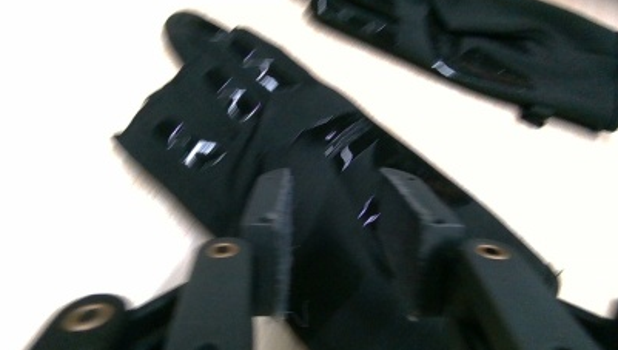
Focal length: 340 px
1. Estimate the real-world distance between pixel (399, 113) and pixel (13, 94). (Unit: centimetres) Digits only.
19.1
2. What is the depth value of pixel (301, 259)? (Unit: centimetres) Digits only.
12.2
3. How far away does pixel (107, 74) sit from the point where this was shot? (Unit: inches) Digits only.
6.6
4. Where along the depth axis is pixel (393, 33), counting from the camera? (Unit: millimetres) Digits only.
207
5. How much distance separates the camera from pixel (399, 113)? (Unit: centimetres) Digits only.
18.7
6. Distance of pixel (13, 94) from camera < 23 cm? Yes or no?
Yes
